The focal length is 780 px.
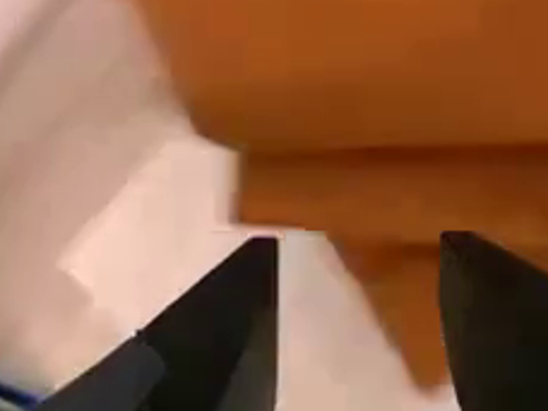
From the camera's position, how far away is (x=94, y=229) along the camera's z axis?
209 millimetres

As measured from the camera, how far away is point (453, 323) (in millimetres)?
100

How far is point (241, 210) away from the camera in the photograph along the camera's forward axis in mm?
191

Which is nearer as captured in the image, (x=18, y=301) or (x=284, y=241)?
(x=284, y=241)

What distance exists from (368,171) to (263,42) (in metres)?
0.04

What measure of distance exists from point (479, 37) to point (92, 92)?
0.329 feet

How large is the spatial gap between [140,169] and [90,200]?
1.7cm

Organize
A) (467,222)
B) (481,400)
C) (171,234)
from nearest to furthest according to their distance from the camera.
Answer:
(481,400) < (467,222) < (171,234)

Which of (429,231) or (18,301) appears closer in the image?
(429,231)

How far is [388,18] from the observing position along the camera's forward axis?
0.17 m

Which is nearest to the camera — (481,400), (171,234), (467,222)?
(481,400)

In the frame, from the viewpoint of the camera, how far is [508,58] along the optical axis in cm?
16.4

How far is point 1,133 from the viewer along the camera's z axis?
21.5 centimetres

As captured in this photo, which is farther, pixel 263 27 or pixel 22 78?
pixel 22 78

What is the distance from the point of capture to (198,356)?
0.229 ft

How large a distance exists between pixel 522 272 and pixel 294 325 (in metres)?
0.11

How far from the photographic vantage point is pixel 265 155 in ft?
0.62

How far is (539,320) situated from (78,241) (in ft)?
0.51

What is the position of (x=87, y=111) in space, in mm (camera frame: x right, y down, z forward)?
(-49, -25, 205)

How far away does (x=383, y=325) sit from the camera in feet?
0.61

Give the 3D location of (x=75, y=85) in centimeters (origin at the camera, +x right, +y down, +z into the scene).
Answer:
(-5.3, -3.2, 20.6)

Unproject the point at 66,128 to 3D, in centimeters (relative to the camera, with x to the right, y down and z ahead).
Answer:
(-5.5, -2.1, 20.8)

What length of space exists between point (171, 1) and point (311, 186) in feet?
0.19
